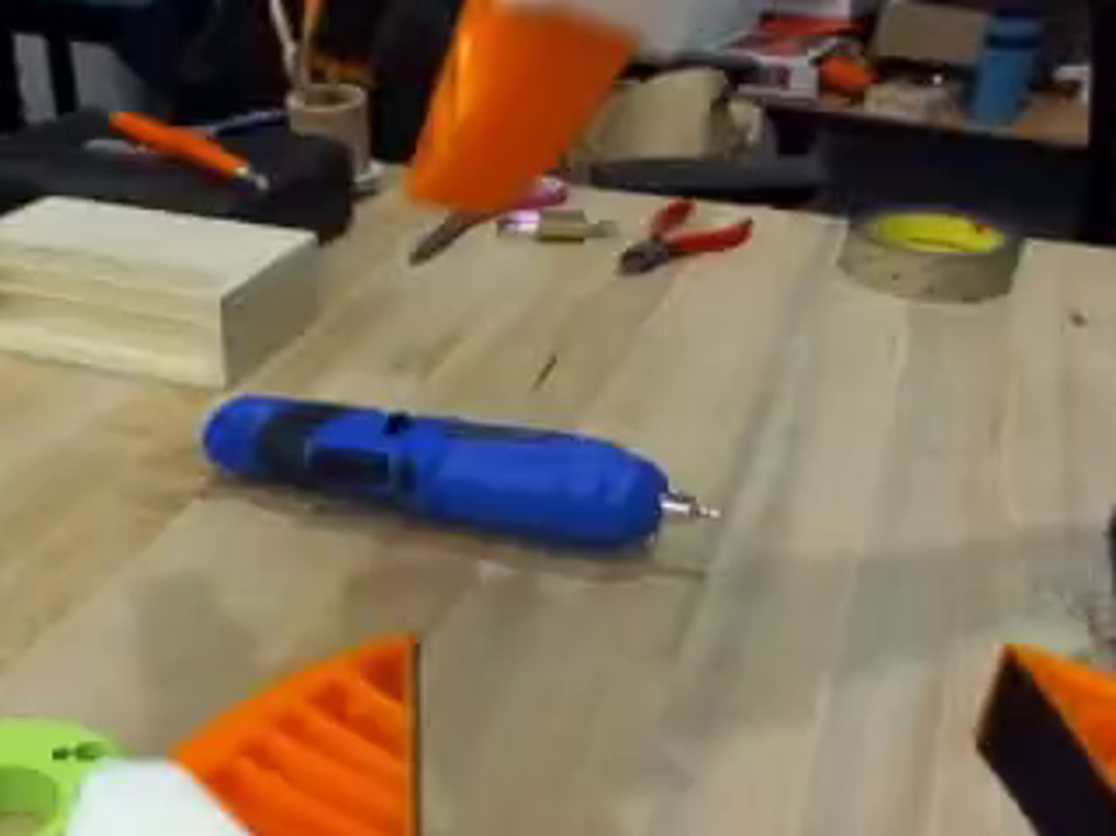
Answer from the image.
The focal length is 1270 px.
Q1. Determine the physical width of the blue screwdriver. I need it in m.
A1. Roughly 0.043 m.

Q2. How long is it, the blue screwdriver, in m?
A2. Roughly 0.230 m.

Q3. What's the distance from my viewpoint to the blue screwdriver, in m?
A3. Roughly 0.514 m.

